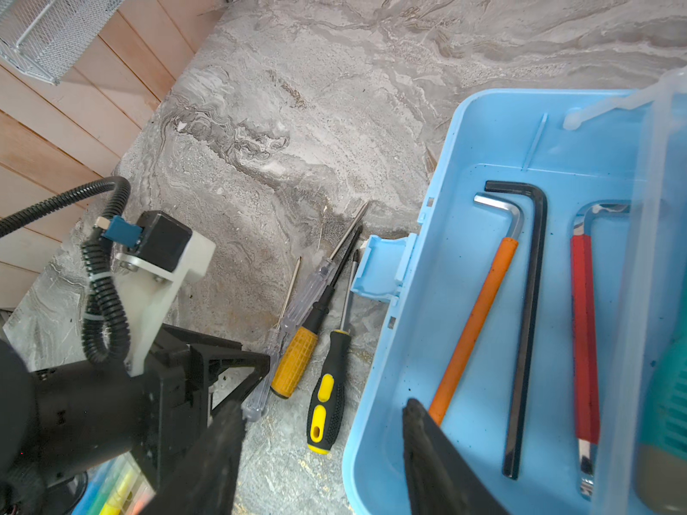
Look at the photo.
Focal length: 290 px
depth order the point at <241, 172> vs the light blue box at <482, 134> - farther: the point at <241, 172>
the point at <41, 196> rearward offset from the point at <512, 265>: 8 inches
camera depth of the point at <42, 54>: 13 inches
distance from camera to the point at <551, 356>: 8 inches
the point at <182, 311> distance to camera: 12 inches
distance between the point at <241, 172> and the light blue box at <482, 134>: 11 inches
